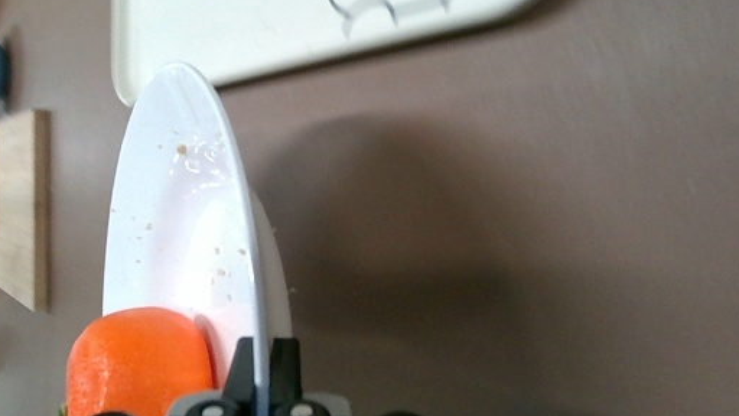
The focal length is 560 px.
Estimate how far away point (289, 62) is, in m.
0.291
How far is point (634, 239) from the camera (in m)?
0.165
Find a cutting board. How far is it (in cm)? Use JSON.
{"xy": [15, 257], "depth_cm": 71.2}
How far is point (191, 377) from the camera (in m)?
0.221
